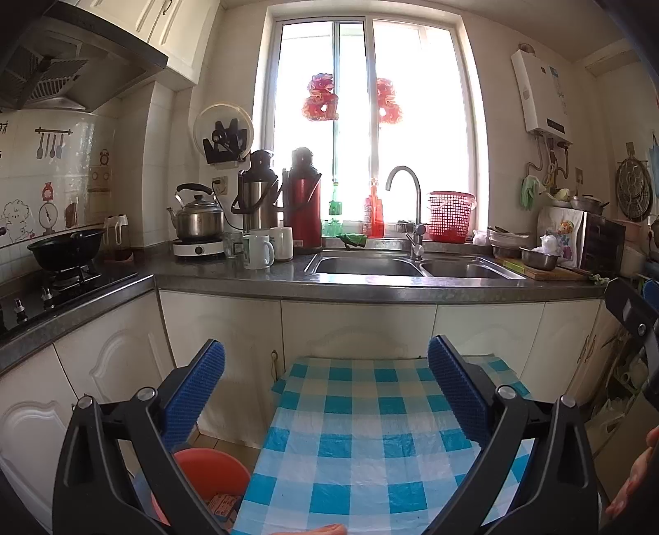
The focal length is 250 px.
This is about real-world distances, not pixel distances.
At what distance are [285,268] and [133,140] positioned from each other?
0.93m

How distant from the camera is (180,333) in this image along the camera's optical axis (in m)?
0.70

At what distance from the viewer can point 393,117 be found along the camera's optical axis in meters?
1.08

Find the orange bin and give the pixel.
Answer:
(205, 482)

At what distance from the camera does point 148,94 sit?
2.344 ft

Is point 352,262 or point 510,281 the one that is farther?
point 352,262

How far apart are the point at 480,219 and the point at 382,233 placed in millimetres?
531

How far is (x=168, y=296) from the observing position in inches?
26.53

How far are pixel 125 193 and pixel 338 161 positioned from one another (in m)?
1.03

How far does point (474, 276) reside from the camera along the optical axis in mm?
875

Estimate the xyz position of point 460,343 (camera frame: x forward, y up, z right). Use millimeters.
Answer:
(619, -208, 380)

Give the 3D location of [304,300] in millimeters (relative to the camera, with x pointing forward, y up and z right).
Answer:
(629, -78, -51)

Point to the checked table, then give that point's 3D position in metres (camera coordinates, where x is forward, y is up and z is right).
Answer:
(370, 431), at (0.392, -0.300, 0.084)

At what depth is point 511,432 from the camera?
0.05 metres

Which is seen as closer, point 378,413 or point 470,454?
point 470,454

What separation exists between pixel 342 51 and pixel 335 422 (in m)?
1.62

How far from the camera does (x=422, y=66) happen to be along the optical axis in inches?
39.04

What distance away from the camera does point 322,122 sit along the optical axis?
1.13 meters

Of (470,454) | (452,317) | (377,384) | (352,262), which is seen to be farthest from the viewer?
(352,262)

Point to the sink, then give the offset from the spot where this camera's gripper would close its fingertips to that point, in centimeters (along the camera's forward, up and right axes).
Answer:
(366, 265), offset (82.8, 4.9, 15.6)
